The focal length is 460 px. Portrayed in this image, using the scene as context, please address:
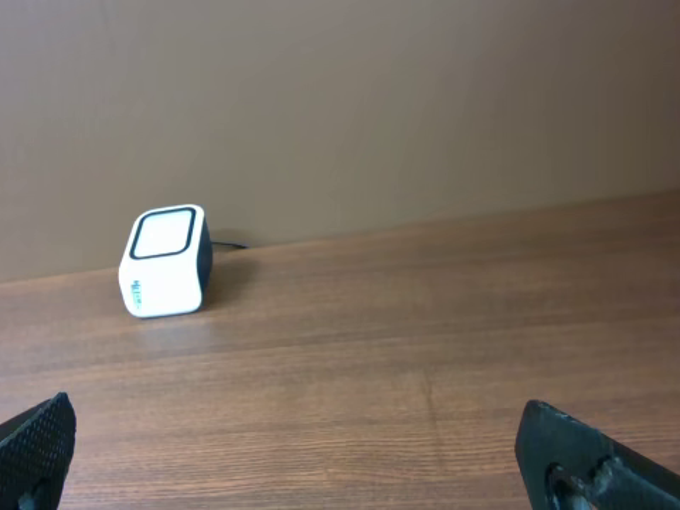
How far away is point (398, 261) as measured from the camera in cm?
55.4

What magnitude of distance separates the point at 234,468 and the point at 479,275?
0.318m

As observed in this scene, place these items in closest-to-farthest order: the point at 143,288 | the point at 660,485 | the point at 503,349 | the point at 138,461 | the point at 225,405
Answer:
the point at 660,485 → the point at 138,461 → the point at 225,405 → the point at 503,349 → the point at 143,288

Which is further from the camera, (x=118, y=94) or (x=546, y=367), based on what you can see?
(x=118, y=94)

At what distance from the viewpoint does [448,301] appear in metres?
0.467

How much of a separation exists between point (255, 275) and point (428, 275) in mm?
206

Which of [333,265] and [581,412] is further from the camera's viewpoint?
[333,265]

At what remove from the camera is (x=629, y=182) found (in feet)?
2.078

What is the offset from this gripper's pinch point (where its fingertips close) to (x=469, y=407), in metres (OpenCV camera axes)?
(0.102, 0.075, 0.246)

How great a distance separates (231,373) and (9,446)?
343 mm

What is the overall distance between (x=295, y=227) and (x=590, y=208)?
1.255 ft

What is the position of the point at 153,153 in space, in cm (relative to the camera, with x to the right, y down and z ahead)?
(-24.1, -13.1, 57.2)

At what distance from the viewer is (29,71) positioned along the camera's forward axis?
0.514 m

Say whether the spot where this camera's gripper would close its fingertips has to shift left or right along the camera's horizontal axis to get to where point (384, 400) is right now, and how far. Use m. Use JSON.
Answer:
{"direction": "right", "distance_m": 0.043}

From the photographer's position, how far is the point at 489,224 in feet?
2.008

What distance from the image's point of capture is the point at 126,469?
1.034 ft

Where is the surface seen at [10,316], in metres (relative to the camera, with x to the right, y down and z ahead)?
(-0.417, 0.078, 0.541)

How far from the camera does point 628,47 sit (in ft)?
1.821

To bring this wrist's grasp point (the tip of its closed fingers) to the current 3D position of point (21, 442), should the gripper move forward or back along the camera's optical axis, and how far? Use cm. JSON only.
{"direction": "back", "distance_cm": 2.2}

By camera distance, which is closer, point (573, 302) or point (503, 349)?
point (503, 349)

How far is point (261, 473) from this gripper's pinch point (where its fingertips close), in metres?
0.241

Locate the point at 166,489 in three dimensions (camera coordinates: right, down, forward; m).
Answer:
(-0.117, 0.158, 0.298)

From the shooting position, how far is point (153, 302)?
1.607 feet

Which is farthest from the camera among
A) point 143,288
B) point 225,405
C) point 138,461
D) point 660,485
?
point 143,288

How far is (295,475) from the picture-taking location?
301 millimetres

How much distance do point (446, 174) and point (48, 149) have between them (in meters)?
0.519

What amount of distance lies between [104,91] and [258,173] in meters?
0.212
